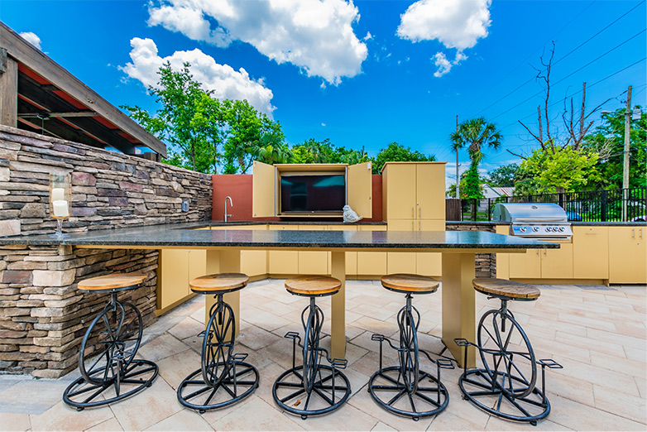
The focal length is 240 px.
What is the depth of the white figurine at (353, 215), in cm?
412.1
